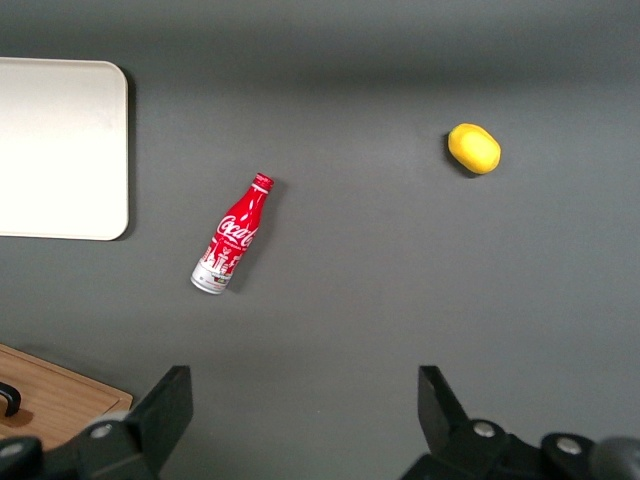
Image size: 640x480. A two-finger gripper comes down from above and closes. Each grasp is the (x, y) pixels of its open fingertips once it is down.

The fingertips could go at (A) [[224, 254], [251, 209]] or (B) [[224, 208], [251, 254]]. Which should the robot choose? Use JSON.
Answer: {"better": "B", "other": "too_narrow"}

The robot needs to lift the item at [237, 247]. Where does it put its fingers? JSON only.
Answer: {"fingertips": [[216, 220], [258, 244]]}

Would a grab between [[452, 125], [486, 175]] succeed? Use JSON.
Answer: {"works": true}

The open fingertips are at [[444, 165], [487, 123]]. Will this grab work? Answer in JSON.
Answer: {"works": true}

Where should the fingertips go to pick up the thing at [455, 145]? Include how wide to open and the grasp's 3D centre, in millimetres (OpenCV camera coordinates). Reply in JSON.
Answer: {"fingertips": [[452, 168], [489, 131]], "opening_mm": 74, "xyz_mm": [215, -133, 563]}

